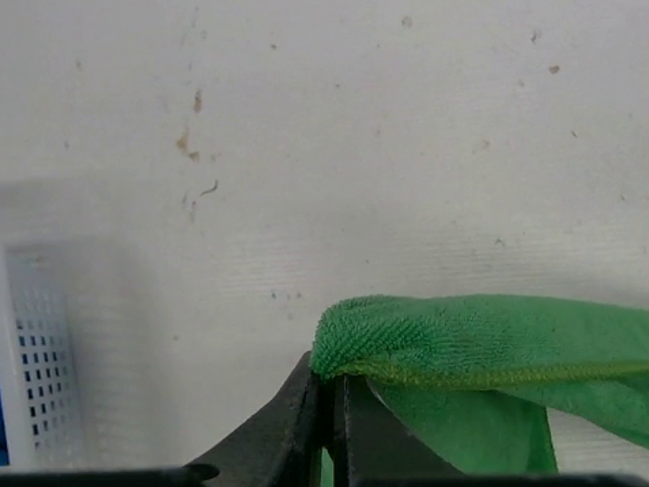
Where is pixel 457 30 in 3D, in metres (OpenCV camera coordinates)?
(0.094, -0.150, 0.374)

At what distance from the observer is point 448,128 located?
0.367m

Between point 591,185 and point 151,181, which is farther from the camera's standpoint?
point 151,181

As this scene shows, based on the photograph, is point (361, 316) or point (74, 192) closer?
point (361, 316)

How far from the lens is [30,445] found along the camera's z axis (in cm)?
29.7

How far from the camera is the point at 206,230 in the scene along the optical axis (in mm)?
391

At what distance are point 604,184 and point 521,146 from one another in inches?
2.38

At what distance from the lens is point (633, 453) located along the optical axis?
31.8cm

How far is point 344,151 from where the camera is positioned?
0.379 meters

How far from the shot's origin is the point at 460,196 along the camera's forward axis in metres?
0.360

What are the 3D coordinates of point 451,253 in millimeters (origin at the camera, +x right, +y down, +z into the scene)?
(86, 7, 356)

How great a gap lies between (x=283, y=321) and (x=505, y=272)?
156 mm

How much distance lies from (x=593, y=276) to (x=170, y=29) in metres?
0.354

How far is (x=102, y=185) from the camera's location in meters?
0.410

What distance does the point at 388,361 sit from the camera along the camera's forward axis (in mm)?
129

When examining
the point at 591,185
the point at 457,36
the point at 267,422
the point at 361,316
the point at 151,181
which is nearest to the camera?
the point at 267,422

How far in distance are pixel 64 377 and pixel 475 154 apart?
0.321 m

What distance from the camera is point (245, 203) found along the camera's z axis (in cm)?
38.8

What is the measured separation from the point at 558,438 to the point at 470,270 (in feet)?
0.407

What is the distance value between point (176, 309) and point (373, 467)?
336 millimetres

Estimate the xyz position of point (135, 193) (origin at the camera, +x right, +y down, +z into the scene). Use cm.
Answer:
(-13.9, -3.6, 40.4)

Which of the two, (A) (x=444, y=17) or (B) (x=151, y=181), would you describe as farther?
(B) (x=151, y=181)

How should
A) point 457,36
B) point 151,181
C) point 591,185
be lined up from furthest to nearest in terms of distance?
1. point 151,181
2. point 457,36
3. point 591,185
